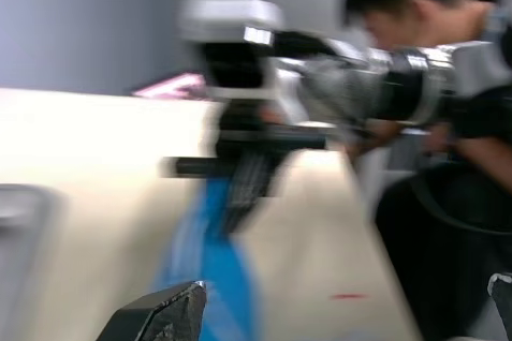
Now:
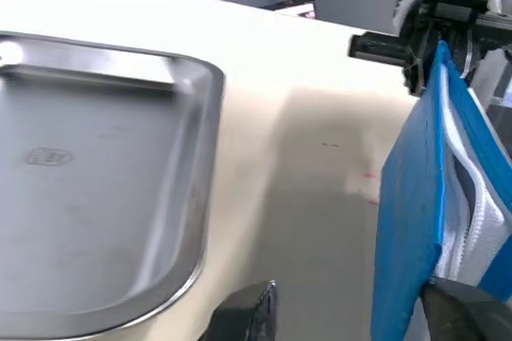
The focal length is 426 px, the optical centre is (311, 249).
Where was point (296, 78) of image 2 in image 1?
[151, 176]
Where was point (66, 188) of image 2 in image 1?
out of view
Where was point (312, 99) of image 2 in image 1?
[167, 199]
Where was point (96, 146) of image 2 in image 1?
out of view
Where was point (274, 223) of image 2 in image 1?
out of view
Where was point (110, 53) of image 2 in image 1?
out of view
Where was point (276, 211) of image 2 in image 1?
out of view
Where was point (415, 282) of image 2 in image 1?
on the gripper
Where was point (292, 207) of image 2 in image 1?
out of view
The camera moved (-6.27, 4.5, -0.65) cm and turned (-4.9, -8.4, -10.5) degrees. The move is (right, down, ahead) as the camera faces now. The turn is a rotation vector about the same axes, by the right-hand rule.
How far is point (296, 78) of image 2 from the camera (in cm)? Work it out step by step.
In image 1: (151, 176)
Lens distortion: small
Without the rotation = (151, 176) rotated by (4.9, 8.4, 10.5) degrees = (235, 120)
Parallax in x = 235 - 296 = -61 px
Pixels from centre = 235 - 311 = -76 px
Depth = (focal length * move right - pixels from centre * move ahead) / parallax = (426 * (-6.27) - (-76) * (-0.65)) / (-61) = (-2671.02 - 49.4) / (-61) = -2720.42 / (-61) = 44.6 cm
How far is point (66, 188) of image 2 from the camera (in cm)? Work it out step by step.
In image 1: out of view, so can't triangulate
Estimated depth ~ 23.8 cm
